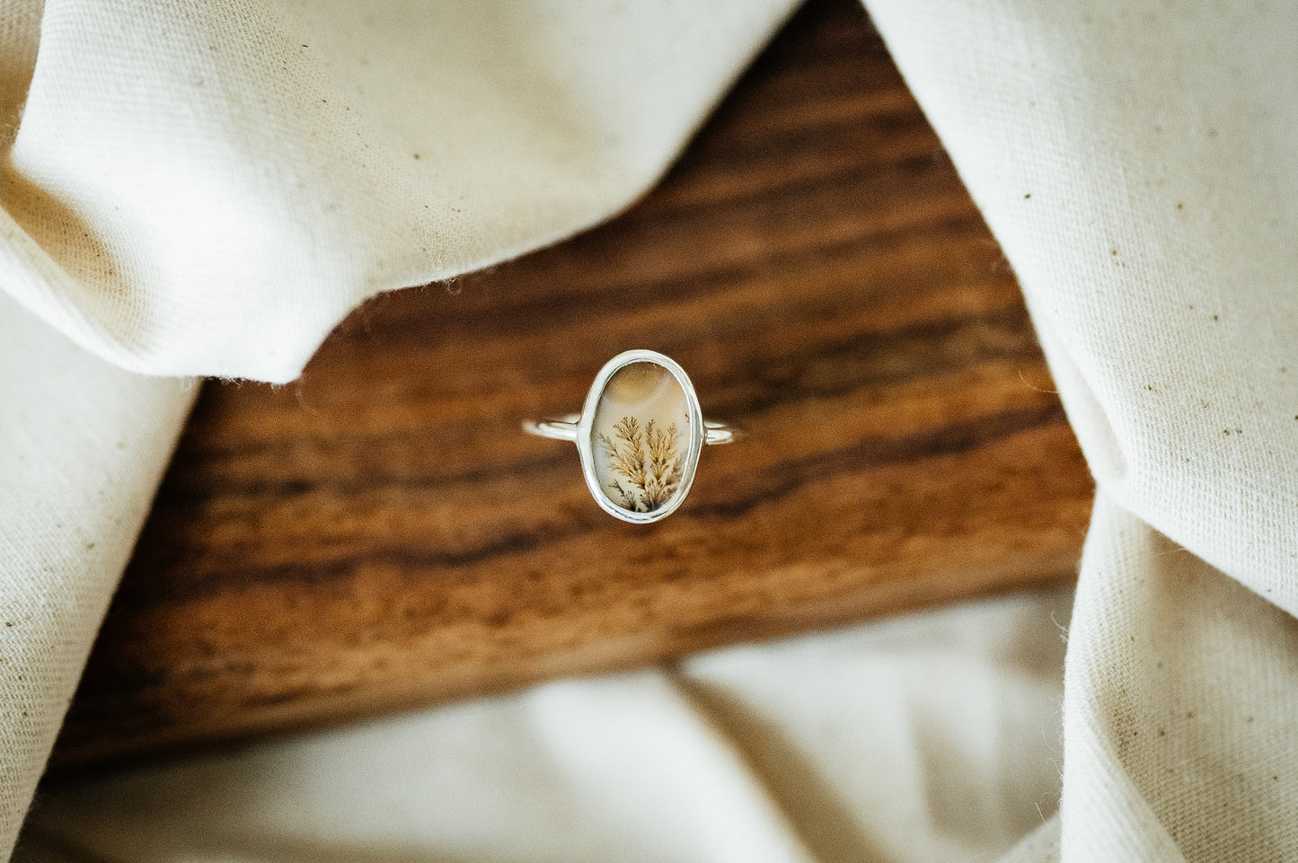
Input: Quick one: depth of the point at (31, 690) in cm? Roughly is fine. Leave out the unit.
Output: 10
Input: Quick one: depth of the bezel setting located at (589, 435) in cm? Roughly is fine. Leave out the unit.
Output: 10
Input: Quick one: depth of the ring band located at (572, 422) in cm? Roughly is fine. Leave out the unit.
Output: 10
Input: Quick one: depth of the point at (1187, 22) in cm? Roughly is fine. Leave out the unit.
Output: 11
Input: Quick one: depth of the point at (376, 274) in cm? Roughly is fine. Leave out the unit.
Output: 10
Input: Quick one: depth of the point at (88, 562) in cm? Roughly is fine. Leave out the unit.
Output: 10
